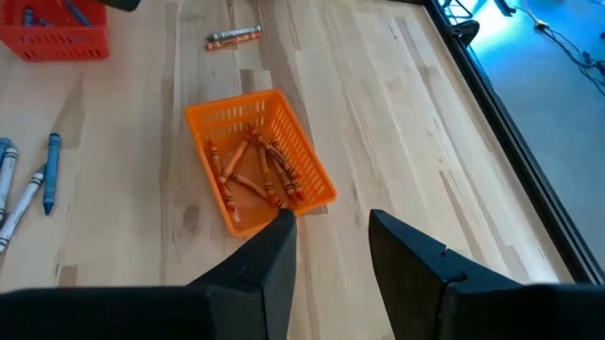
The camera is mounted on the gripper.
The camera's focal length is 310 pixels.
Say the red basket @ x=68, y=41 is blown leftward. Does it drift toward the middle or the edge of the image?
A. the edge
B. the middle
A.

To get the red basket @ x=68, y=41 out of the picture by the longest sideways route, do I slide it left or right?
A. right
B. left
A.

Which half of the photo should I crop off to remove the crayon @ x=7, y=231, right or left?
A. right
B. left
B.

